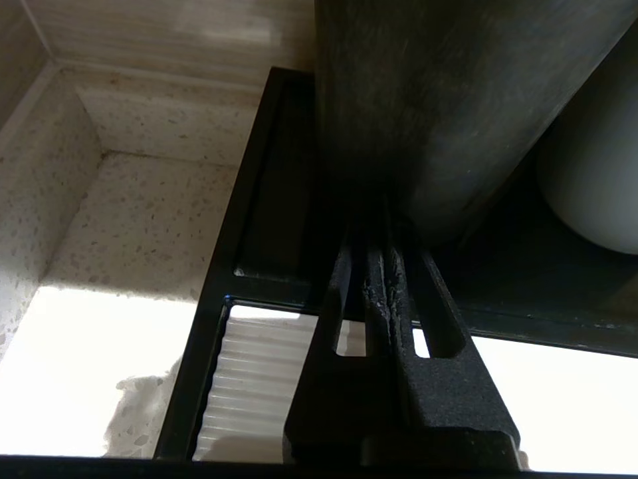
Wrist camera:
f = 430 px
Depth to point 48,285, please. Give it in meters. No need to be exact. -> About 0.20 metres.
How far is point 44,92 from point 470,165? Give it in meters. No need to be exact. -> About 0.19 metres.
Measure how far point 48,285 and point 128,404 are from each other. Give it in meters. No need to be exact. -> About 0.07 metres.
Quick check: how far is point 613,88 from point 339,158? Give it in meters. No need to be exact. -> About 0.08 metres.
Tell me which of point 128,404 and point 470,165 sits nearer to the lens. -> Point 470,165.
